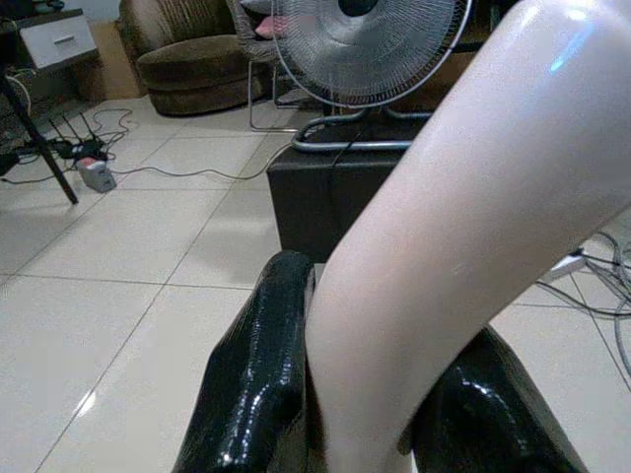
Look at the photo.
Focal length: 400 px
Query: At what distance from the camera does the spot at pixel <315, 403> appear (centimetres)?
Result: approximately 6.3 cm
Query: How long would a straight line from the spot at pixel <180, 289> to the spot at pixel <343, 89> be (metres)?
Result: approximately 0.627 m
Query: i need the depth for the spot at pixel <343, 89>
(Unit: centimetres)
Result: approximately 85.8 cm
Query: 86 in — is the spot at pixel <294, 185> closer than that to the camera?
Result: yes
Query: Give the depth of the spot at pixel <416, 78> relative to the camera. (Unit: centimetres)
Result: approximately 80.7 cm
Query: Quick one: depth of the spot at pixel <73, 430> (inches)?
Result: approximately 29.6 in
